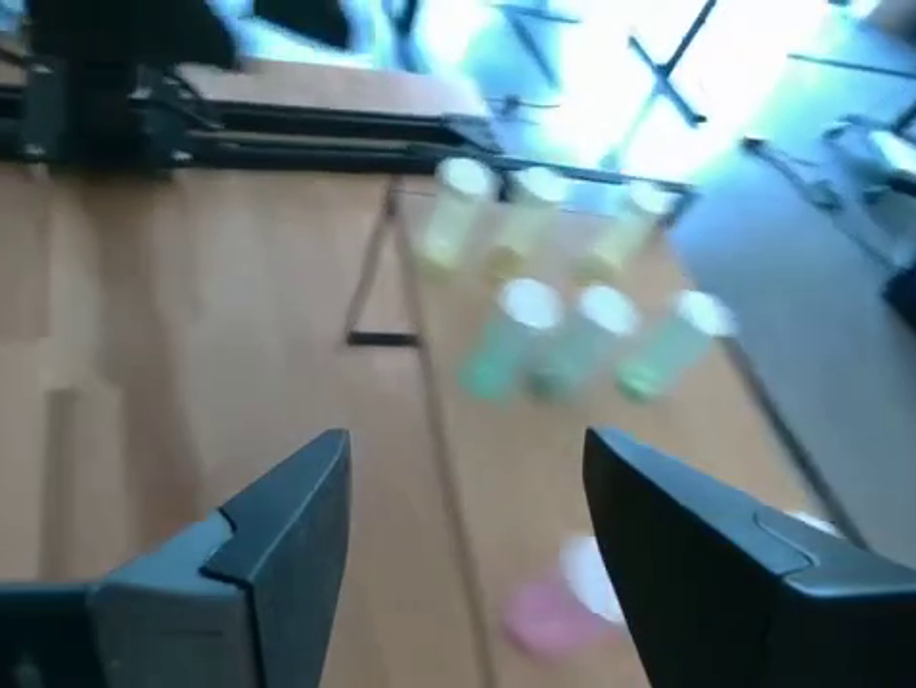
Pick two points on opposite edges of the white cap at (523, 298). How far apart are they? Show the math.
Physical size ≈ 2.9 cm
Edges: (503, 289), (560, 317)
Size in the image = sqrt((560 - 503)^2 + (317 - 289)^2) = 64 px
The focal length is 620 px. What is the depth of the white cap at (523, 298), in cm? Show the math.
Distance from the camera = focal length * physical size / size in the image = 620 * 2.9 / 64 = 28.1 cm
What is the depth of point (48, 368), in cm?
39.9
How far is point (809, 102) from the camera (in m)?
3.216
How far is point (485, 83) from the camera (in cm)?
247.1
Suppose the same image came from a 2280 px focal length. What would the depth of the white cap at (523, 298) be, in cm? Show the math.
Distance from the camera = focal length * physical size / size in the image = 2280 * 2.9 / 64 = 103.3 cm
